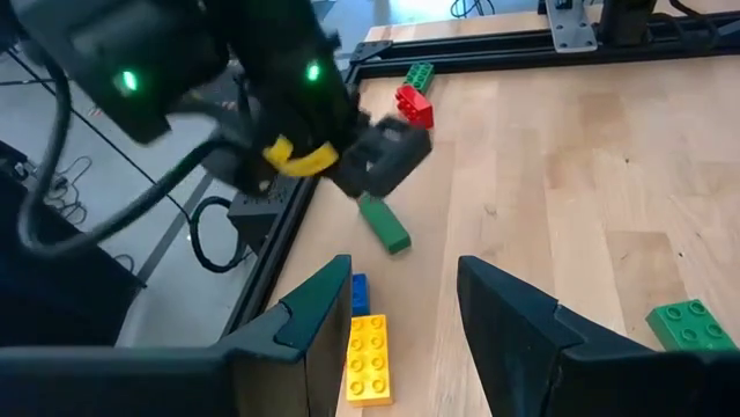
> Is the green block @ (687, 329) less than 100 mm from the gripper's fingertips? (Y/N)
N
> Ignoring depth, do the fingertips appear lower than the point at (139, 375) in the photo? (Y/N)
N
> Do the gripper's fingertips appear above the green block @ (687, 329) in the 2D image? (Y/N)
Y
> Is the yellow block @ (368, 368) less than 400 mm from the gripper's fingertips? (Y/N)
Y
